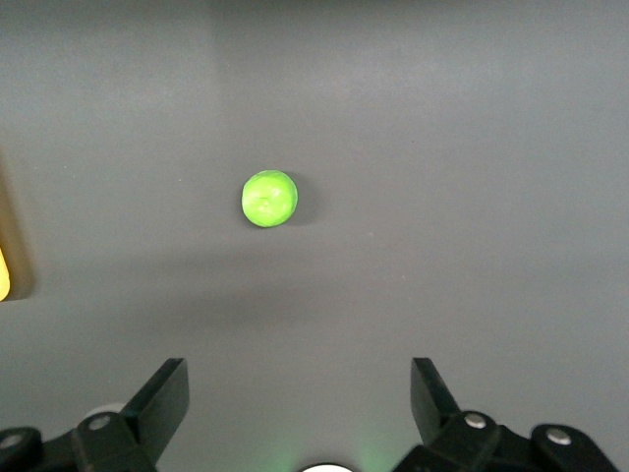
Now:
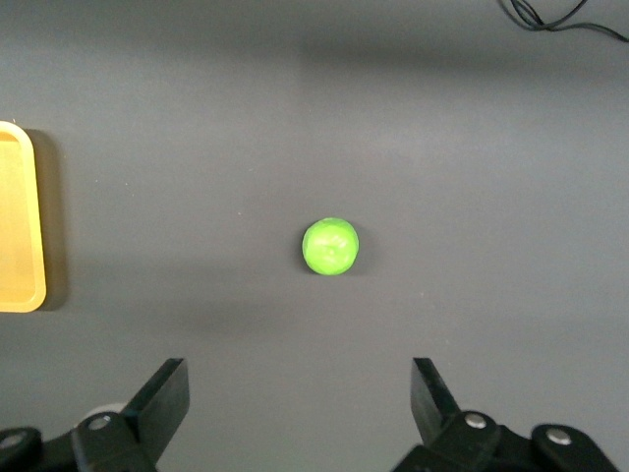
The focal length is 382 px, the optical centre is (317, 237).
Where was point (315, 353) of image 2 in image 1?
[277, 305]
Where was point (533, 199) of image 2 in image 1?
[467, 123]
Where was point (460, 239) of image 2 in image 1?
[400, 174]
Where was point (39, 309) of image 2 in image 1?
[8, 299]
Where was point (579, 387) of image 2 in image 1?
[538, 304]
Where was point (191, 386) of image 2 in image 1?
[166, 352]
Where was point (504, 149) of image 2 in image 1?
[431, 76]
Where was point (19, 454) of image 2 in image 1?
on the gripper
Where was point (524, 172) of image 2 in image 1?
[454, 96]
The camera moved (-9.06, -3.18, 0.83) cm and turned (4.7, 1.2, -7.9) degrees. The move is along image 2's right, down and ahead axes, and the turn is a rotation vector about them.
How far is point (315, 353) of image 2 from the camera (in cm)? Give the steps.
Same point in image 1: (277, 305)
Lens distortion: small
With the camera's turn undone = (277, 305) rotated by (-4.7, -1.2, 7.9) degrees = (257, 331)
Disparity in x = 257 - 315 = -58 px
Pixels from centre = 257 - 317 = -60 px
Depth = (focal length * move right - pixels from centre * move ahead) / disparity = (382 * (-9.06) - (-60) * 0.83) / (-58) = (-3460.92 - (-49.8)) / (-58) = -3411.12 / (-58) = 58.8 cm
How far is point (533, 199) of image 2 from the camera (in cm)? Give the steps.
Same point in image 1: (467, 123)
Lens distortion: small
With the camera's turn undone = (467, 123) rotated by (-4.7, -1.2, 7.9) degrees = (467, 177)
Disparity in x = 467 - 533 = -66 px
Pixels from centre = 467 - 317 = 150 px
Depth = (focal length * move right - pixels from centre * move ahead) / disparity = (382 * (-9.06) - 150 * 0.83) / (-66) = (-3460.92 - 124.5) / (-66) = -3585.42 / (-66) = 54.3 cm
